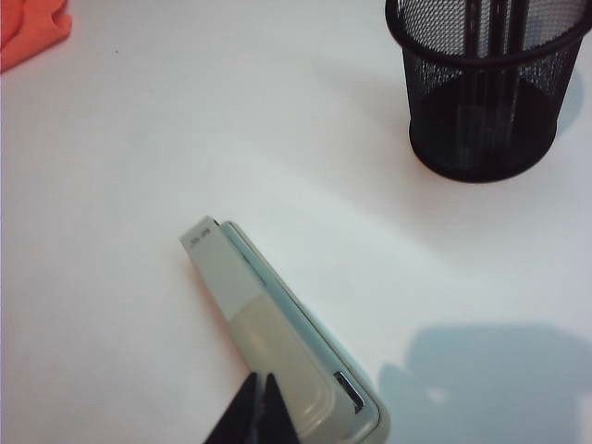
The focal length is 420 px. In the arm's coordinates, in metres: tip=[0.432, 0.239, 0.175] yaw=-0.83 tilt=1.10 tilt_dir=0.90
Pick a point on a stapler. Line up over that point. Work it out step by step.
Stapler: pixel (278, 324)
Going straight down, the gripper lands at: (342, 420)
Offset right in the image ≈ -0.028 m
Offset up in the image ≈ 0.039 m
Image right, in the arm's axes = (cos(yaw), sin(yaw)) = (cos(-0.83), sin(-0.83)) = (0.675, -0.738)
Image up, in the arm's axes = (-sin(yaw), cos(yaw)) = (0.738, 0.675)
Move = offset right · image right + offset up · image up = -0.028 · (0.675, -0.738) + 0.039 · (0.738, 0.675) = (0.010, 0.047) m
Goal = tip + move = (0.432, 0.239) + (0.010, 0.047) = (0.442, 0.286) m
Distance to move = √(0.010² + 0.047²) = 0.048 m
Lined up to begin with (within 0.02 m)? 0.048 ≥ 0.02, so no
